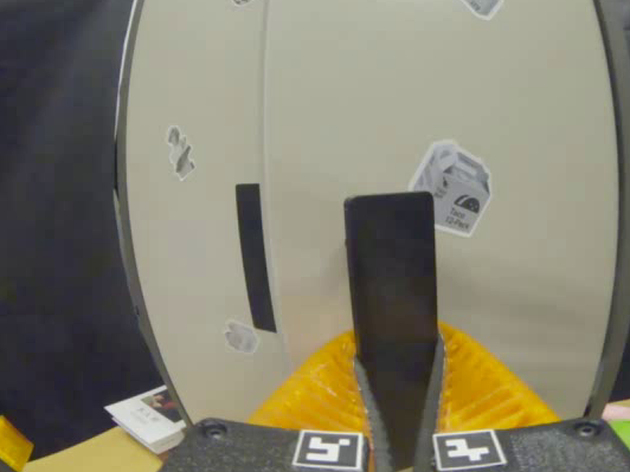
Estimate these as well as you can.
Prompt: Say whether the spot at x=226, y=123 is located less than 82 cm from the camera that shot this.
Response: Yes

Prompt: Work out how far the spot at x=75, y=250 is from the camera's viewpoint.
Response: 98.0 cm

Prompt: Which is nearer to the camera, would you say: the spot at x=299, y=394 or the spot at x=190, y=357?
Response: The spot at x=299, y=394

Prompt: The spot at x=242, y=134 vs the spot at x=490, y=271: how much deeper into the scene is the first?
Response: 10.4 cm

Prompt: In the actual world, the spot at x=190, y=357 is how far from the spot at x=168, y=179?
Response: 25.2 cm

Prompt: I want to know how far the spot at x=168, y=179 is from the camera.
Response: 39.2 cm

